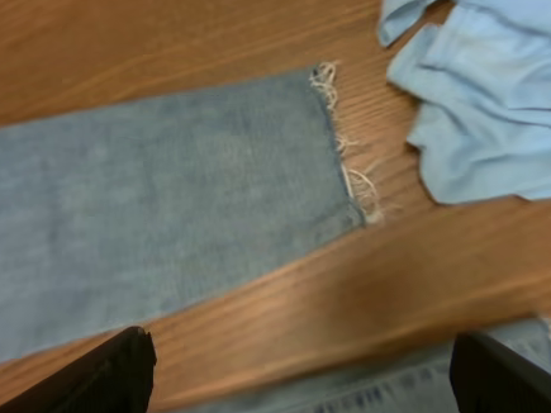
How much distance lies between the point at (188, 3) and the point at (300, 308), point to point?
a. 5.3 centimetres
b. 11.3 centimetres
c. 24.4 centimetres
c
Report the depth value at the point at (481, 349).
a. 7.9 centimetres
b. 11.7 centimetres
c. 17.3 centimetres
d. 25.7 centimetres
a
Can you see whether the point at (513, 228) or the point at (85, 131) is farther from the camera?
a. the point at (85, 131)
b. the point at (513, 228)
a
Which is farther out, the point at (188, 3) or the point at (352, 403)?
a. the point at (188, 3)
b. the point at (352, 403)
a
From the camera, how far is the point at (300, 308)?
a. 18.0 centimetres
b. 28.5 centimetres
b
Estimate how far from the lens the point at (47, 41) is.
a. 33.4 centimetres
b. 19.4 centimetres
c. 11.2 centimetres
a
